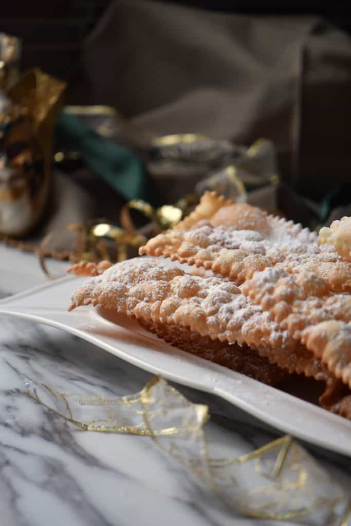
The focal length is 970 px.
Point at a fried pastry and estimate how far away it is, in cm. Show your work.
Pixel: (195, 310)
Endpoints: (96, 277), (328, 373)
Apparent size = sqrt((328 - 96)^2 + (373 - 277)^2) = 251 px
Real size ≈ 11.0 cm
Depth = focal length * real size / apparent size = 970 * 11.0 / 251 = 42.5 cm
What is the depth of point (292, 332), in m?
0.399
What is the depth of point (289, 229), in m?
0.485
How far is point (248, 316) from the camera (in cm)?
41.6
